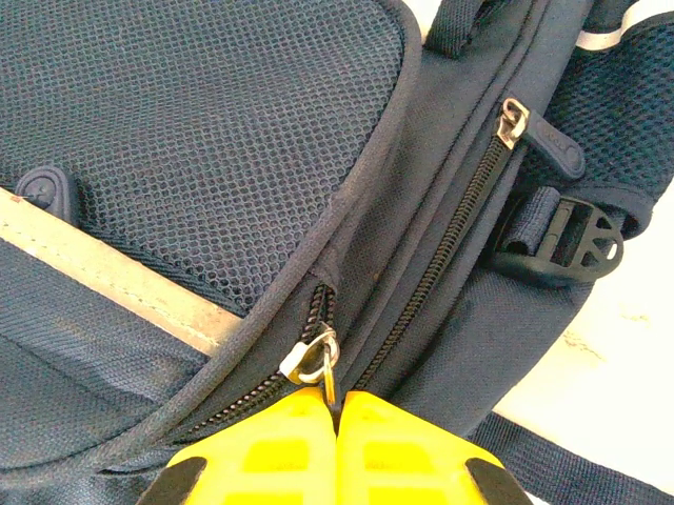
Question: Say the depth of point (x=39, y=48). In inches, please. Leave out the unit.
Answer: 4.6

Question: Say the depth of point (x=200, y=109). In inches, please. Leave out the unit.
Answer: 4.0

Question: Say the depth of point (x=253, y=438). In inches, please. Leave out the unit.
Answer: 2.8

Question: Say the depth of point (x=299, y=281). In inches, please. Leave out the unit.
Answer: 3.4

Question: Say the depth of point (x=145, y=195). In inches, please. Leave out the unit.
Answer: 3.7

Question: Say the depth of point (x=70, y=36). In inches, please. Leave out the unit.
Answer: 4.6

